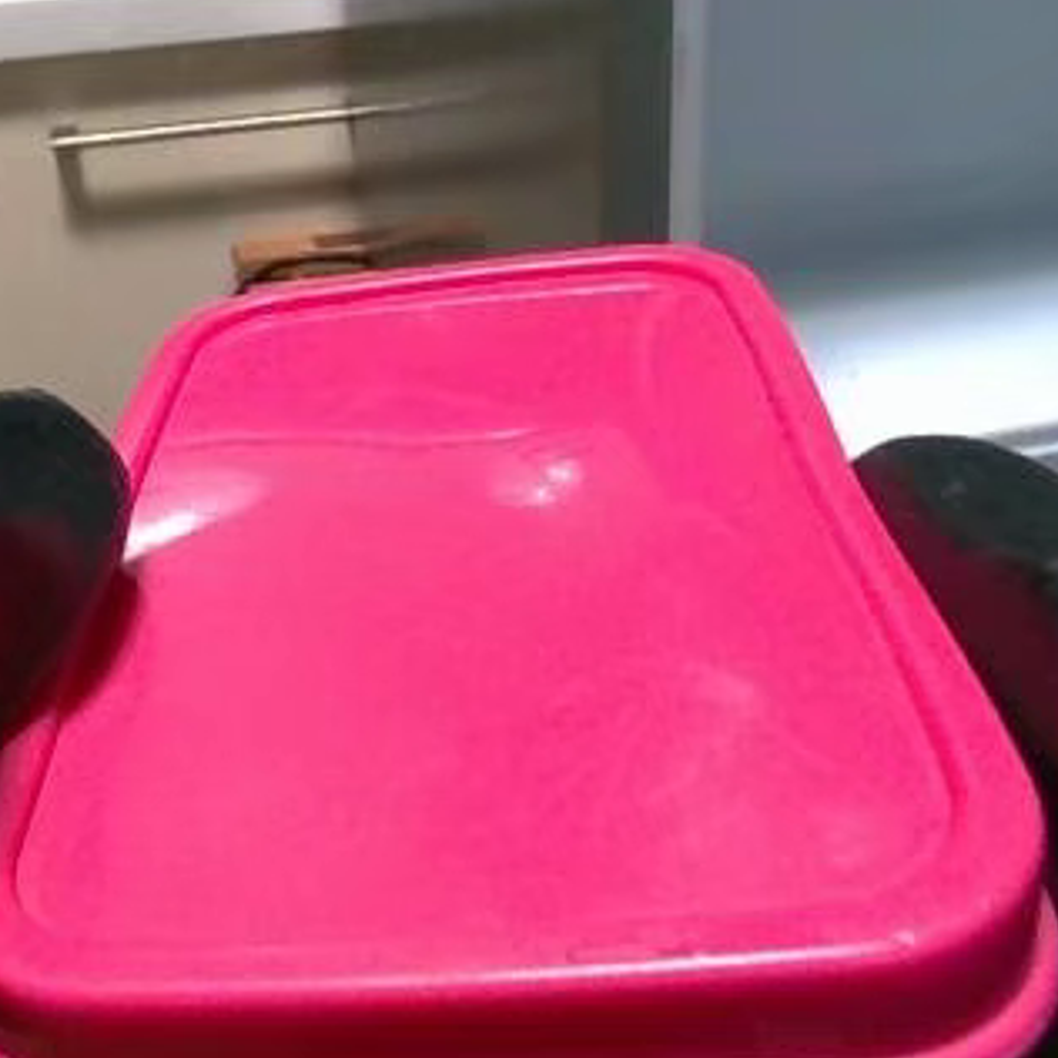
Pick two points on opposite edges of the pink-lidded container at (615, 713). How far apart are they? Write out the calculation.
True span ≈ 5.5 cm
Opposite edges: (41, 713), (989, 713)
Span in pixels = 989 - 41 = 948 px
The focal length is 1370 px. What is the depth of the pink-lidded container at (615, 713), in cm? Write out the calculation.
Distance from the camera = focal length * true span / span in pixels = 1370 * 5.5 / 948 = 7.9 cm
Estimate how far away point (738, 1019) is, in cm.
6.3
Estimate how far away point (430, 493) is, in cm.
10.4
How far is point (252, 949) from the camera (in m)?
0.07
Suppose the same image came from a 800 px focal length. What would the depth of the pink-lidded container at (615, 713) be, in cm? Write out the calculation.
Distance from the camera = focal length * true span / span in pixels = 800 * 5.5 / 948 = 4.6 cm
